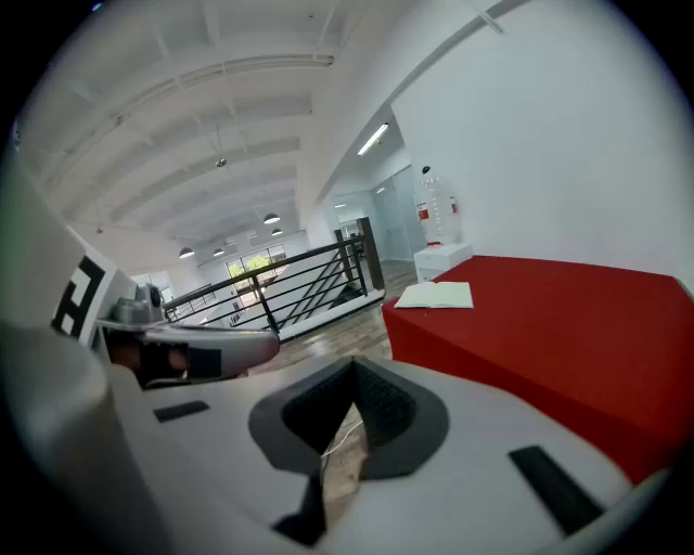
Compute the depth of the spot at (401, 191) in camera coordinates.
3912 mm
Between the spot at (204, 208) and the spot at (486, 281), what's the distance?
6948 mm
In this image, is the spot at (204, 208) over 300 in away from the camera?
no
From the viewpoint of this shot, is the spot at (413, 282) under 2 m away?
no
